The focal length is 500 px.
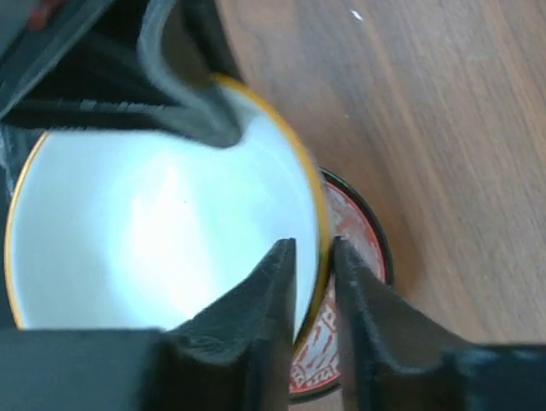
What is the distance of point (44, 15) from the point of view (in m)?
0.082

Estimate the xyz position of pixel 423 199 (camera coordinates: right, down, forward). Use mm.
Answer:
(94, -4, 301)

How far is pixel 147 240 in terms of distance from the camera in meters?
0.191

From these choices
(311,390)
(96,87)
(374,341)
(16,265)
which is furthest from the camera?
(311,390)

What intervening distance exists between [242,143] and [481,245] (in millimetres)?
183

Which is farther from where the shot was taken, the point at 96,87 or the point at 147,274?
the point at 147,274

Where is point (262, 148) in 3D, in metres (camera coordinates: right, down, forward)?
(-0.003, -0.019, 0.170)

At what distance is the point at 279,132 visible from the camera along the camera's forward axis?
14.7cm

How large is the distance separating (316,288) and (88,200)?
90mm

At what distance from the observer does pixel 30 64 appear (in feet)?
0.326

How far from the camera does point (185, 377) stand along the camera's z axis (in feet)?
0.137

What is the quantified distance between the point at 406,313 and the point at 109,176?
127mm

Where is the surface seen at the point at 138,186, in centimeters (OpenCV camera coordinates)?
(-4.9, -0.7, 18.6)

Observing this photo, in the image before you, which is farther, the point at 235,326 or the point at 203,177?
the point at 203,177

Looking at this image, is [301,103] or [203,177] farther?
[301,103]

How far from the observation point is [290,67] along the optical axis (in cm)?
33.2

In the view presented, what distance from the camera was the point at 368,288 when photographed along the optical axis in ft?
0.326

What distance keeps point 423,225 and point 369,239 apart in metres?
0.075

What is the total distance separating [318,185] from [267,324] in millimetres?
68

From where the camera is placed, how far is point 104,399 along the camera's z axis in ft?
0.109

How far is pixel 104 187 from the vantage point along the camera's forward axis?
18.1 cm

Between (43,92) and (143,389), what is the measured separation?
4.35 inches

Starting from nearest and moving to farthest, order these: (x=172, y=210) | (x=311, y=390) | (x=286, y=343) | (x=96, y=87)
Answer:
(x=286, y=343), (x=96, y=87), (x=172, y=210), (x=311, y=390)
